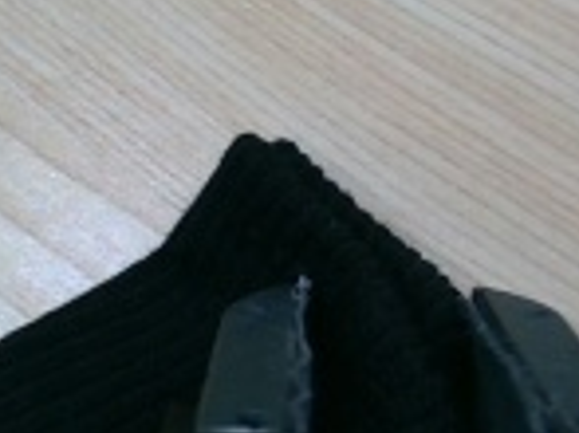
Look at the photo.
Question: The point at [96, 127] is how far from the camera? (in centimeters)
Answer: 14.4

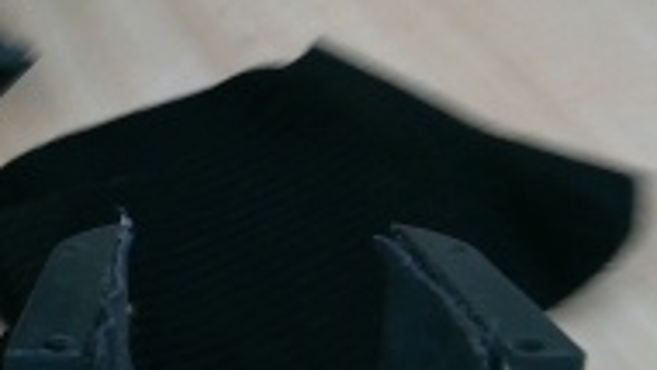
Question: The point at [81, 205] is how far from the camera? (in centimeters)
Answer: 18.3

